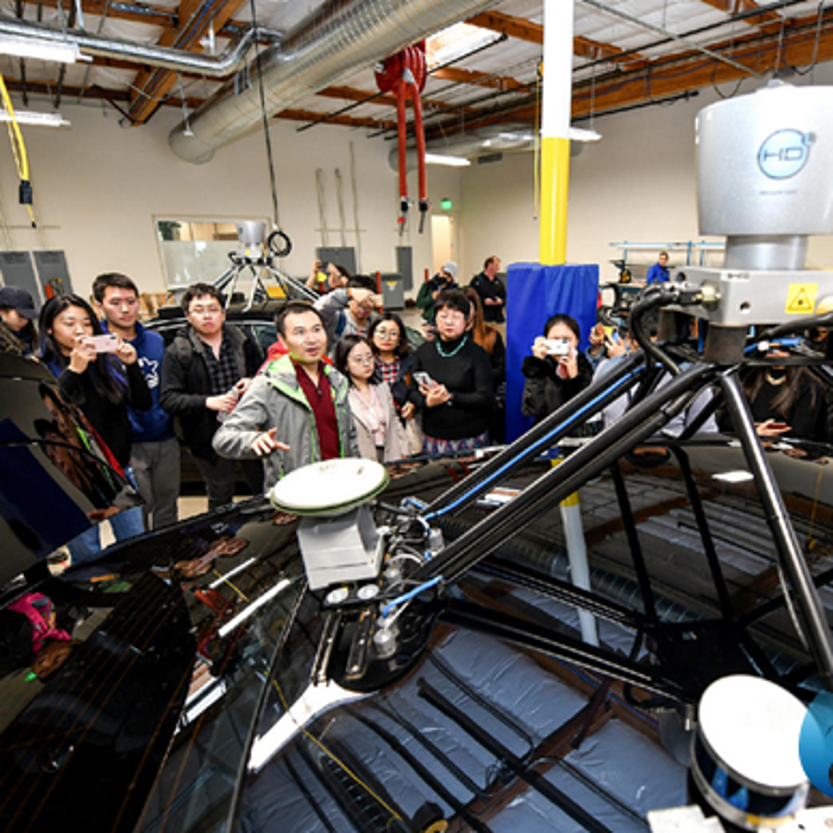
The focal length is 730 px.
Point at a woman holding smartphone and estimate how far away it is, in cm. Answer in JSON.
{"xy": [95, 393], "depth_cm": 307.4}
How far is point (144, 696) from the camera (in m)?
1.670
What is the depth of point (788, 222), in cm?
159.7
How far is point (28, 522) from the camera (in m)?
1.738
